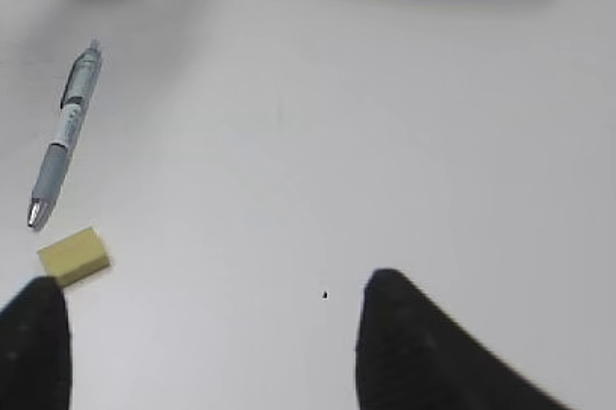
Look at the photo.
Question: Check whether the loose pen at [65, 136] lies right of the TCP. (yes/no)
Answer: No

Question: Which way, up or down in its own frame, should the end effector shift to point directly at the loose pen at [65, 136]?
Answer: You'd move down.

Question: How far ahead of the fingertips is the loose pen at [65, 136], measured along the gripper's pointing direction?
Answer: It's 0.293 metres.

